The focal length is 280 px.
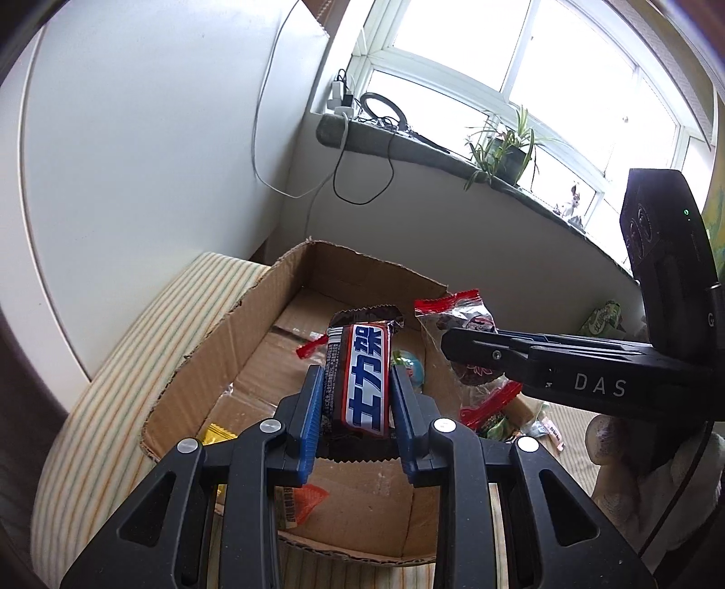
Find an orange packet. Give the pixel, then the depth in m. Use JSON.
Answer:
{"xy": [299, 503], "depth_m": 0.121}

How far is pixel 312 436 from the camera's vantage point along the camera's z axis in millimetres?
81

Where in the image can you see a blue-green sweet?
(410,363)

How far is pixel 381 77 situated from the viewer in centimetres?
102.7

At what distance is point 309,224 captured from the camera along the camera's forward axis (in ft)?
2.26

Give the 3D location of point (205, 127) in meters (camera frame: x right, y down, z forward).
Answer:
(-0.162, -0.187, 0.224)

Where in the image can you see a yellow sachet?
[218, 437]

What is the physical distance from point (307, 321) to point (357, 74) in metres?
1.30

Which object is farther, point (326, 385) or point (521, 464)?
point (326, 385)

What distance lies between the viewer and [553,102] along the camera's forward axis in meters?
0.95

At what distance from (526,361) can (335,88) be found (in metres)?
0.79

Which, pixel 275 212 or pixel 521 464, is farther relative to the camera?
pixel 275 212

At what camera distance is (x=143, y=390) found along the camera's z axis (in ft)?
0.53

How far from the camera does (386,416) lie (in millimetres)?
99

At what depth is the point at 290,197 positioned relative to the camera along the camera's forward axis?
0.66m

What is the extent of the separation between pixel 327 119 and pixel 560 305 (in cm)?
90.5

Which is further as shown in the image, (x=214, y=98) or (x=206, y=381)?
(x=214, y=98)

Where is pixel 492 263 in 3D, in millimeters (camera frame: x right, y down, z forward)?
(379, -106, 710)

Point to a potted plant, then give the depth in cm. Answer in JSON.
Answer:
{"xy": [508, 150], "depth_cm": 55.0}

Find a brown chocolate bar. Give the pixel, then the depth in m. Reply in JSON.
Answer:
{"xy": [363, 376], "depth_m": 0.111}

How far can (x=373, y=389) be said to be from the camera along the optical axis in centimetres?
10.7

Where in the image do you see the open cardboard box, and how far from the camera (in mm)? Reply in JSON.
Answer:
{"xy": [290, 281], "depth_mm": 276}

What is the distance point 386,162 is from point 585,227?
159.4 cm
